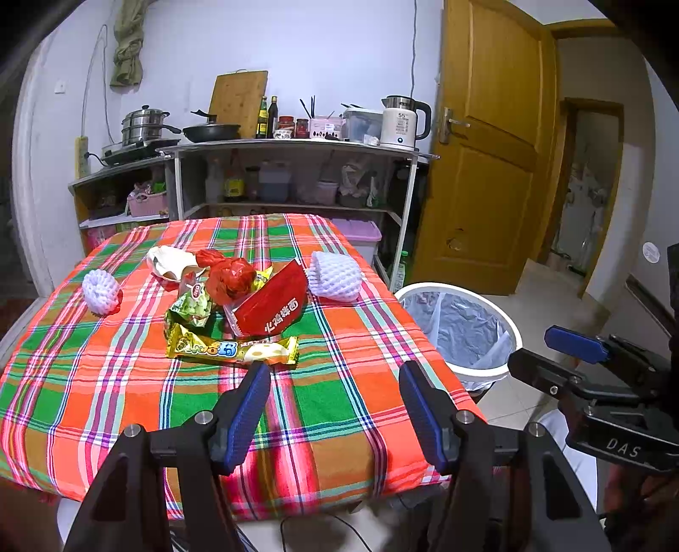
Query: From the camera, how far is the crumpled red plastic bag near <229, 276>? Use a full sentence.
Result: The estimated depth of the crumpled red plastic bag near <229, 276> from the camera is 9.5 inches.
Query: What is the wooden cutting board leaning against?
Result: The wooden cutting board is leaning against the wall.
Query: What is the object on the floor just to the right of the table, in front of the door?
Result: A trash bin with a liner
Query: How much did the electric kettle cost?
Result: Can't tell from the photo
